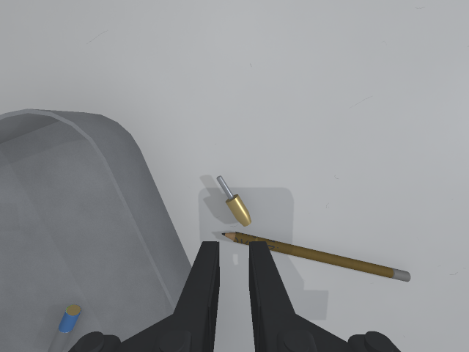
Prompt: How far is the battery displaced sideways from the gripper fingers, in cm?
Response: 12.9 left

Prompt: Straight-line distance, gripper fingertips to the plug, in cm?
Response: 7.1

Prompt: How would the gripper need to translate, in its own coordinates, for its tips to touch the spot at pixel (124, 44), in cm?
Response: 6.9 left, 10.4 up, 7.8 forward

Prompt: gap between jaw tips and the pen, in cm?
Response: 10.6

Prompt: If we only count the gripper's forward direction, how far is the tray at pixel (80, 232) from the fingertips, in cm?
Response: 8.0

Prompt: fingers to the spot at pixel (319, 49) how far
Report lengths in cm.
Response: 13.8

